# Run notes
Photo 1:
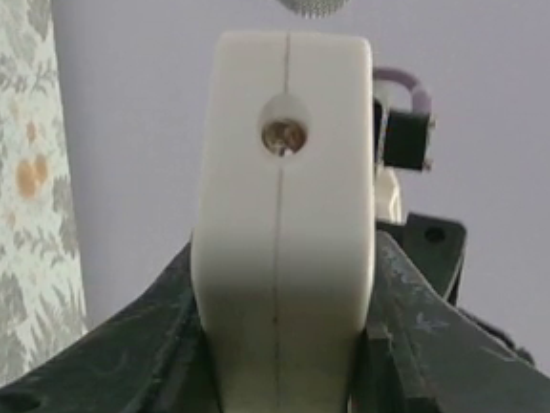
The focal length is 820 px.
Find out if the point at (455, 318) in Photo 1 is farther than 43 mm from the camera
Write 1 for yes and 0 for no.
1
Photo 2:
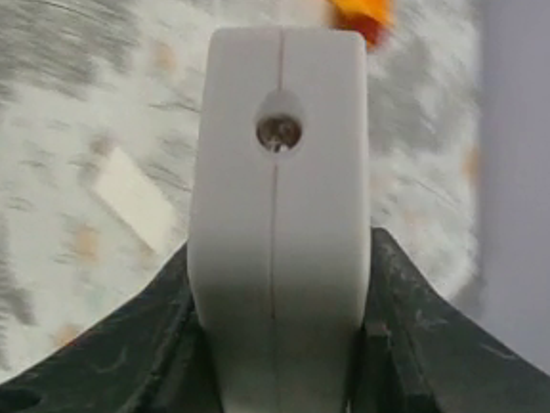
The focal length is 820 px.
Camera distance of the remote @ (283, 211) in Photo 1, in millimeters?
Around 93 mm.
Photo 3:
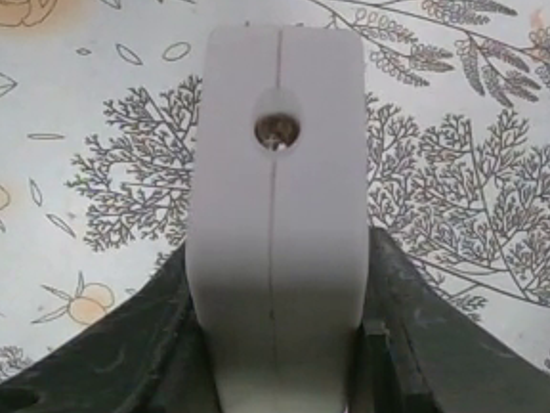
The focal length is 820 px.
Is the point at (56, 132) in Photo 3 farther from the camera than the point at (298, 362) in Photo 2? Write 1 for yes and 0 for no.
1
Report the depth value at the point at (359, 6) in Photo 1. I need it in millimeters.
Around 891 mm.
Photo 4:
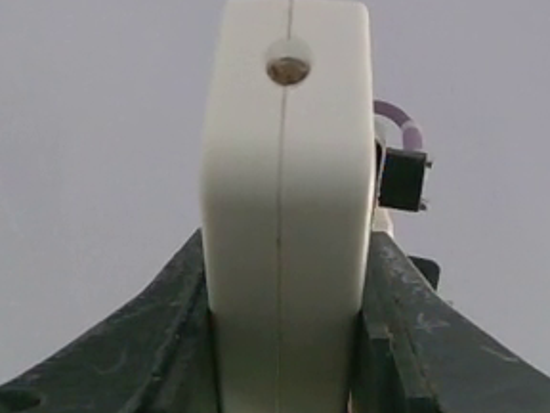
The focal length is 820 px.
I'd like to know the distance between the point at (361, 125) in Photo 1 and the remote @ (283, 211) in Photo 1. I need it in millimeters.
Around 14 mm.
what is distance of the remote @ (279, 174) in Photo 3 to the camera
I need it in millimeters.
Around 92 mm.
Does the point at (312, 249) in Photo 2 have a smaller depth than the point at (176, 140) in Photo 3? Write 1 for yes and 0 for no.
1
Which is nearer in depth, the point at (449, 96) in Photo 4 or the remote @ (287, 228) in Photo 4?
The remote @ (287, 228) in Photo 4.
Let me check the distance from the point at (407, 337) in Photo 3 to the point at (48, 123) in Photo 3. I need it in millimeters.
Around 147 mm.
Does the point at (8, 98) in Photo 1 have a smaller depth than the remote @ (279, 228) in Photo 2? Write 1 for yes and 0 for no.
0
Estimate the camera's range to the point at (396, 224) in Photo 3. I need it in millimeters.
Around 239 mm.
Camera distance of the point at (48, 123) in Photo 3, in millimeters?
Around 217 mm.
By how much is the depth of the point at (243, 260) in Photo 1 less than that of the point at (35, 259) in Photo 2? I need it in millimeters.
234 mm.
